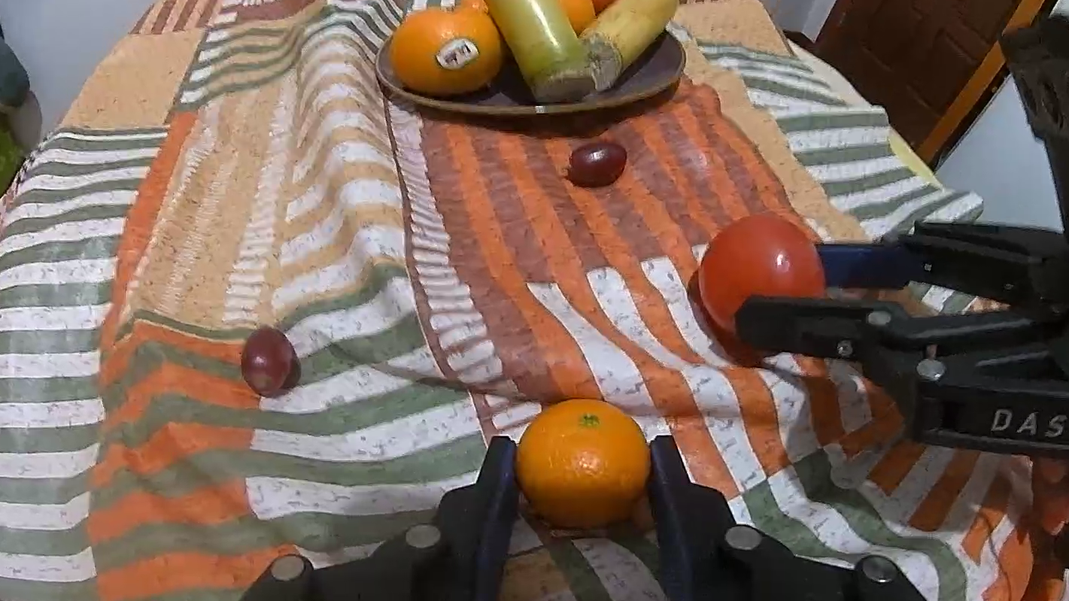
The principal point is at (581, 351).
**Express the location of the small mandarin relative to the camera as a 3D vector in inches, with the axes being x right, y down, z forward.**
(0.0, 1.1, 3.9)

